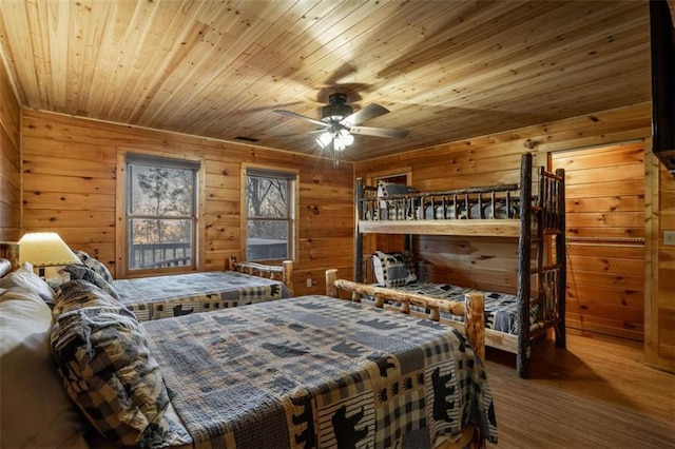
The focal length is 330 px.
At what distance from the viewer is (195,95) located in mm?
2920

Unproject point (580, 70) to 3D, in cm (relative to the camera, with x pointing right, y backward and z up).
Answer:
(176, -242, 112)

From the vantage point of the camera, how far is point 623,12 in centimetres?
176

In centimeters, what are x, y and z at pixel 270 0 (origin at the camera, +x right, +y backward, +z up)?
(-33, -166, 112)

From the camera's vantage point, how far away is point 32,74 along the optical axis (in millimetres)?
2510

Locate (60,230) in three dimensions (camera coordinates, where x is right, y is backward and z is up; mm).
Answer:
(-2830, -3410, -59)

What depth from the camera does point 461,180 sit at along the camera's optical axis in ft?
14.6

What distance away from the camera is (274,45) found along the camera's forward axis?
209cm

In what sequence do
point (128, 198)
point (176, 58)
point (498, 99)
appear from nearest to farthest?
point (176, 58) → point (498, 99) → point (128, 198)

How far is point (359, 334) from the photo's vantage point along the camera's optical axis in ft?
5.80

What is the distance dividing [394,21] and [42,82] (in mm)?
2801

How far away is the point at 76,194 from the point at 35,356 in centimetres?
333

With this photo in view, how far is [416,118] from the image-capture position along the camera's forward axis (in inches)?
138

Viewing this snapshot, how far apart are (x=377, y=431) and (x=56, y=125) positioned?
409 centimetres

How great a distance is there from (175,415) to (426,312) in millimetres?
2930

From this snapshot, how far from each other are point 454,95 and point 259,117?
1.91 m

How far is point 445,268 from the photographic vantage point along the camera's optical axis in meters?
4.64

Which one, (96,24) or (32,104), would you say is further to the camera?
(32,104)

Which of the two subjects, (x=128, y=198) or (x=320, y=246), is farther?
(x=320, y=246)

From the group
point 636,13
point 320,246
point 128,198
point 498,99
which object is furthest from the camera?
point 320,246

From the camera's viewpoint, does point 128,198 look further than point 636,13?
Yes

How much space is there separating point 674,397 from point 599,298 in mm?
1684

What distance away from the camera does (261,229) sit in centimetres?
498
